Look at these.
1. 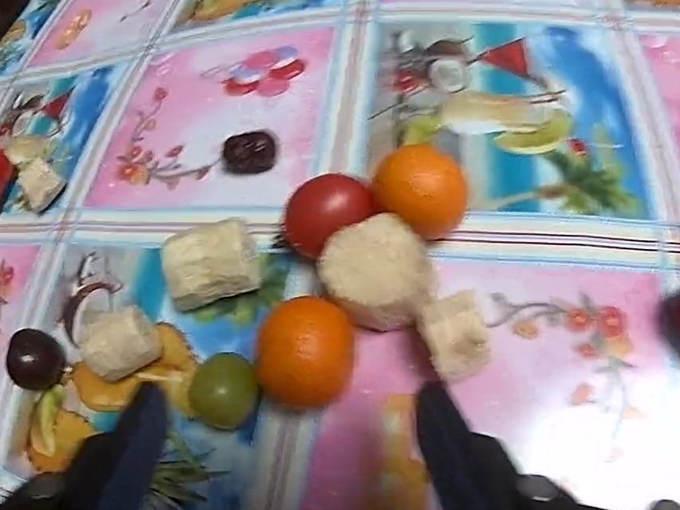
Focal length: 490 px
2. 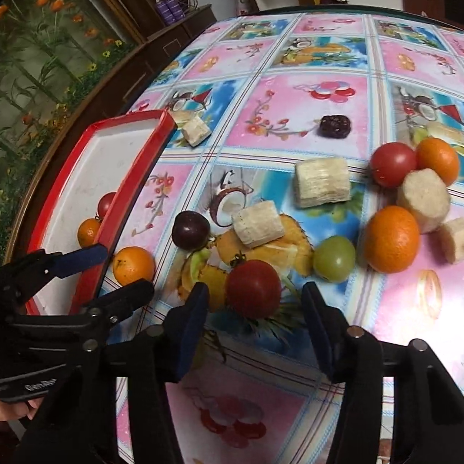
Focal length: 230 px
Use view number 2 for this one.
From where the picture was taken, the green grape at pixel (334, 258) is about 111 mm away.
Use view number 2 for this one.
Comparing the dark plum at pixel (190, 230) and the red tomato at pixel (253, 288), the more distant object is the dark plum.
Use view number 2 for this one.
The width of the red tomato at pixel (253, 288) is 30 mm.
